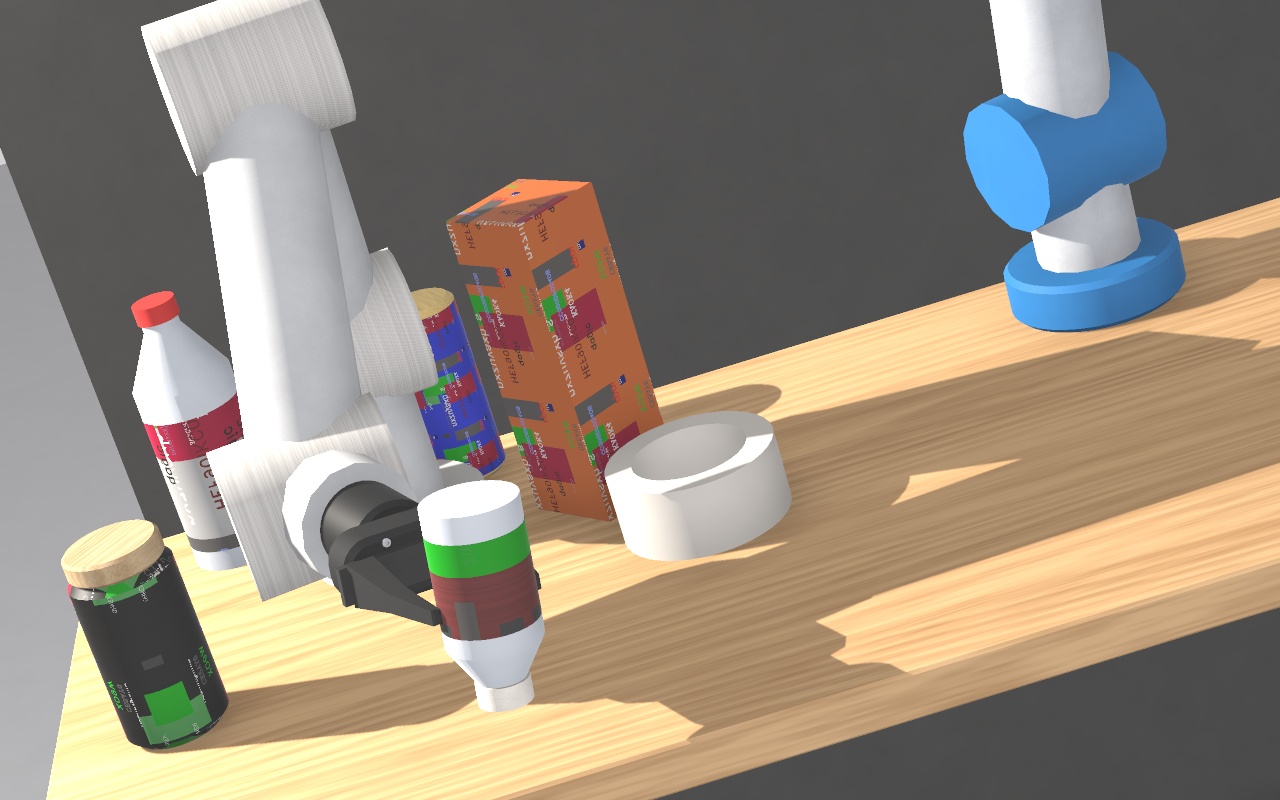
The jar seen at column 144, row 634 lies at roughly 1.57 m from the camera.
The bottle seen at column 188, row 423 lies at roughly 1.78 m from the camera.
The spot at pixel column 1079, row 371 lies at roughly 1.74 m from the camera.
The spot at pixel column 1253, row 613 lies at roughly 1.45 m from the camera.
